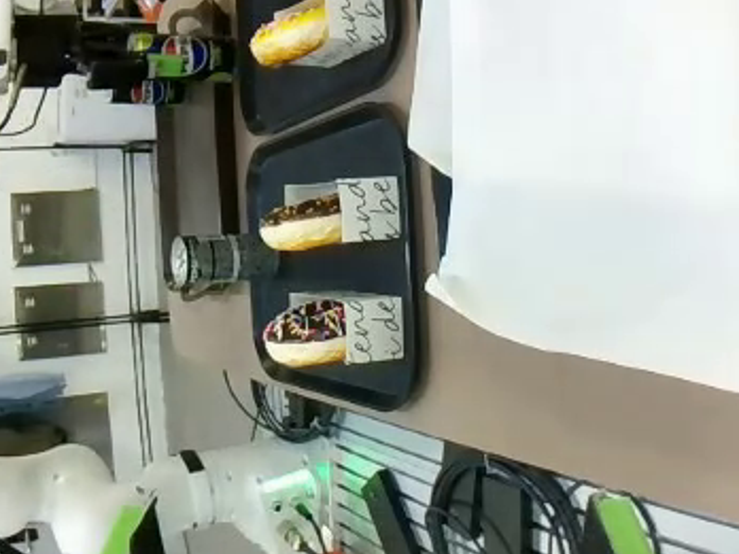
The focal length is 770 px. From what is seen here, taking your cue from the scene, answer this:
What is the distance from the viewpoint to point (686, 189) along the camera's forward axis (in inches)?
14.75

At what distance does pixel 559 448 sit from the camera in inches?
19.26

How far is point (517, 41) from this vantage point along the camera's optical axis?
0.455m

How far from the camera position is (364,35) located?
2.026 ft

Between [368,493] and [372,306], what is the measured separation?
422 mm

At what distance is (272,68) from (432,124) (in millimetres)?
357

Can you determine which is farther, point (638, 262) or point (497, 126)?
point (497, 126)

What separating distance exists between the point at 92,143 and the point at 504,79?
13.013 ft

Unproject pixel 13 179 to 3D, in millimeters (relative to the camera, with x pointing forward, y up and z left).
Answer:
(3841, 539, 1921)

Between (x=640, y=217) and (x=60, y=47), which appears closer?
(x=640, y=217)

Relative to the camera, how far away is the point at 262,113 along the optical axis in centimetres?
86.1

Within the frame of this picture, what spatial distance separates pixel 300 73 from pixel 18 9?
0.293 m

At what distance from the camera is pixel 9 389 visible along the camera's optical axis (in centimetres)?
386.6

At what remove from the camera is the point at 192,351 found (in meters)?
1.148

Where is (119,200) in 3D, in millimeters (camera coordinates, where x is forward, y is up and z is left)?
(4120, 431, 1387)

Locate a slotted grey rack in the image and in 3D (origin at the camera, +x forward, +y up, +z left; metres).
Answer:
(393, 476), at (0.947, -0.251, -0.031)

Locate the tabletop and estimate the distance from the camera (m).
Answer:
[669, 412], 0.410 m

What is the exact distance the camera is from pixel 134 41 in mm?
736

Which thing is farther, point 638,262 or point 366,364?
point 366,364
